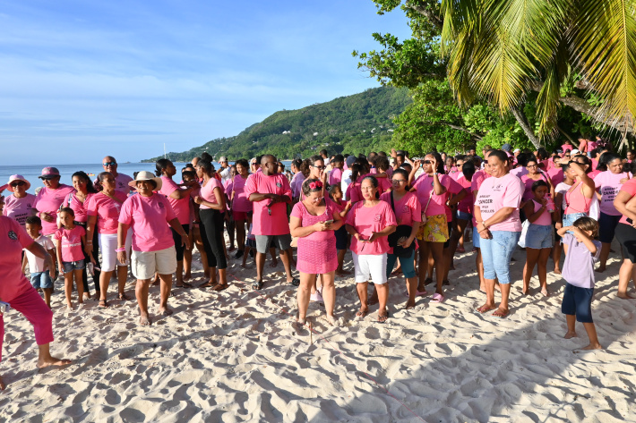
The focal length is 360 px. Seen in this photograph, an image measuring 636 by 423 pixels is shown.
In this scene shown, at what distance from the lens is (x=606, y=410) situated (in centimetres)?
273

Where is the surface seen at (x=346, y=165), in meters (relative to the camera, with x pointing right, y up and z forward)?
(0.49, 0.79, 6.28)

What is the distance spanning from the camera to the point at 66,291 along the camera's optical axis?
5055 mm

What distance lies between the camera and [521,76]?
6559 mm

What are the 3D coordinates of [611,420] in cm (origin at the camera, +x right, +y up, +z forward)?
(214, -153, 264)

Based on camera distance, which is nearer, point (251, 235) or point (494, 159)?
point (494, 159)

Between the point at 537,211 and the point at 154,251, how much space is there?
4918 millimetres

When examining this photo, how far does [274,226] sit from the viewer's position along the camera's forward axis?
17.8ft

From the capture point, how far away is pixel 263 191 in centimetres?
542

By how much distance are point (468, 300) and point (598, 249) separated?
1.86 metres

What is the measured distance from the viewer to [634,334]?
3904mm

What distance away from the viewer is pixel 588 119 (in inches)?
432

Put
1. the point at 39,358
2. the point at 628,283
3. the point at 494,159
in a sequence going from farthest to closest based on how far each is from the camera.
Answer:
the point at 628,283, the point at 494,159, the point at 39,358

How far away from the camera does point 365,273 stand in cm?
438

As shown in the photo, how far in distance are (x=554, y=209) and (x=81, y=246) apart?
6.70 m

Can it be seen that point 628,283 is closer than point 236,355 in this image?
No

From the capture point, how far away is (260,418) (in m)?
2.72

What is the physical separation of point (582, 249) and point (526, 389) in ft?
4.88

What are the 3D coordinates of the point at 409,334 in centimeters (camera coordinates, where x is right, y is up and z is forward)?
(103, -138, 405)

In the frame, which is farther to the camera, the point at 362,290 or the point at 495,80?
the point at 495,80

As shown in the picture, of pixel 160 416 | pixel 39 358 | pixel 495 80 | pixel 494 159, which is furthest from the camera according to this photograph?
pixel 495 80

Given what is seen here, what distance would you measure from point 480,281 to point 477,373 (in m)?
2.21

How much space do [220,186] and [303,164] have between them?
2.50 m
